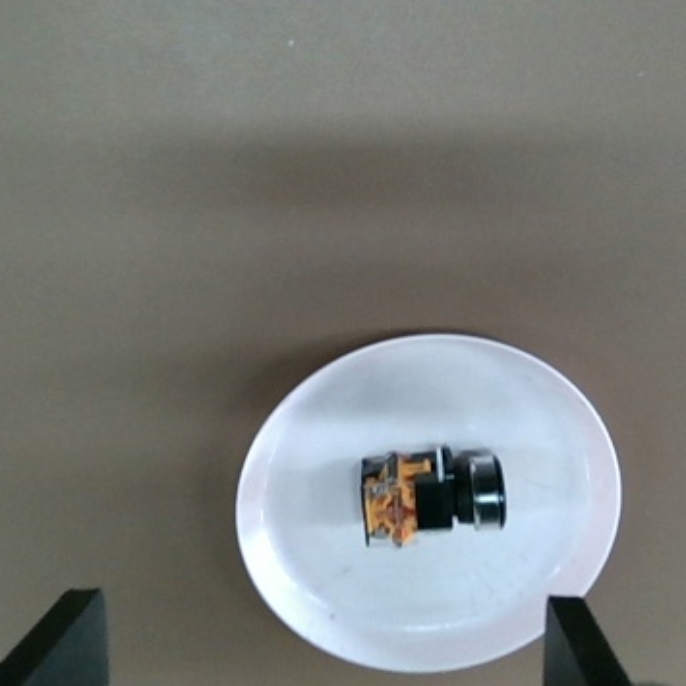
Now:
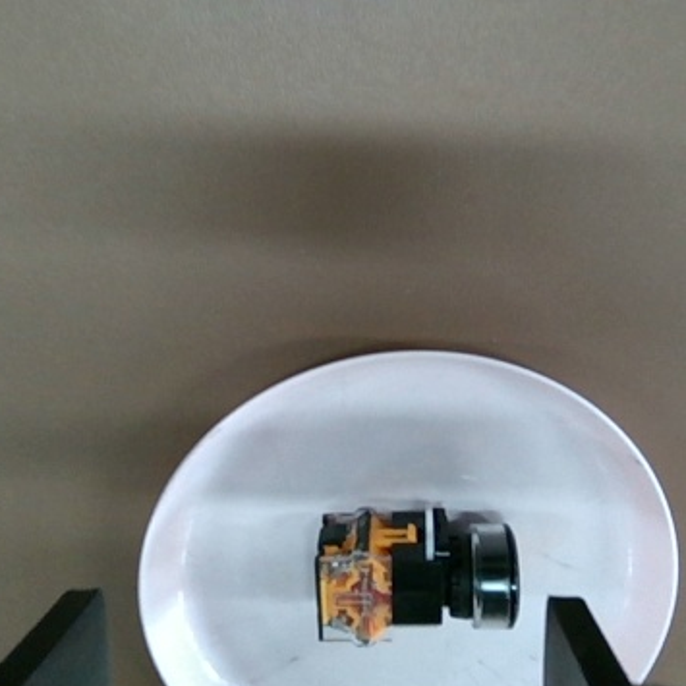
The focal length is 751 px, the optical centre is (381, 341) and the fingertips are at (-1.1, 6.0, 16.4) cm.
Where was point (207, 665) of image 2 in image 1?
[286, 576]
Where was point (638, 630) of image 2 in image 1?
[596, 527]
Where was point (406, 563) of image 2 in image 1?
[424, 485]
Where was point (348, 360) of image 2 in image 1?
[374, 345]
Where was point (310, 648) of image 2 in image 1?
[359, 556]
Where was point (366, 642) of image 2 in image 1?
[400, 545]
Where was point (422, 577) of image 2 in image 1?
[436, 494]
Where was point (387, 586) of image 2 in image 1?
[412, 502]
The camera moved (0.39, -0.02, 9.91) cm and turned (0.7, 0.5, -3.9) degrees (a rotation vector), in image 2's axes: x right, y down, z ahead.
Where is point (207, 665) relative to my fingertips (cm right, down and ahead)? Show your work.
In image 1: (286, 576)
Lens distortion: small
With the camera's turn undone = (286, 576) rotated by (-0.7, -0.5, 3.9) degrees = (263, 579)
Disparity in y = 579 - 665 = -86 px
Pixels from centre = 579 - 341 = 238 px
Depth = (focal length * move down - pixels from centre * move ahead) / disparity = (751 * (-0.02) - 238 * 9.91) / (-86) = (-15.02 - 2358.58) / (-86) = -2373.6 / (-86) = 27.6 cm
Right of the camera: about -6.5 cm
Down from the camera: about 12.1 cm
Offset = (right, down, depth) - fingertips = (-6.5, 12.1, 27.6) - (-1.1, 6.0, 16.4) = (-5.4, 6.1, 11.2) cm
Between the fingers? no
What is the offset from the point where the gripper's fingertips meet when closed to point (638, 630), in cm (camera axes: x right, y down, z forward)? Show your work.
In image 1: (596, 527)
Lens distortion: small
With the camera's turn undone = (596, 527) rotated by (-0.7, -0.5, 3.9) degrees = (576, 550)
Disparity in y = 550 - 630 = -80 px
Pixels from centre = 550 - 341 = 209 px
Depth = (focal length * move down - pixels from centre * move ahead) / disparity = (751 * (-0.02) - 209 * 9.91) / (-80) = (-15.02 - 2071.19) / (-80) = -2086.21 / (-80) = 26.1 cm
Right of the camera = (x - centre x) * depth / focal length = (638 - 381) * 26.1 / 751 = 8.9 cm
Down from the camera = (y - centre y) * depth / focal length = (630 - 341) * 26.1 / 751 = 10.0 cm
Offset = (right, down, depth) - fingertips = (8.9, 10.0, 26.1) - (-1.1, 6.0, 16.4) = (10.0, 4.0, 9.7) cm
Between the fingers? no
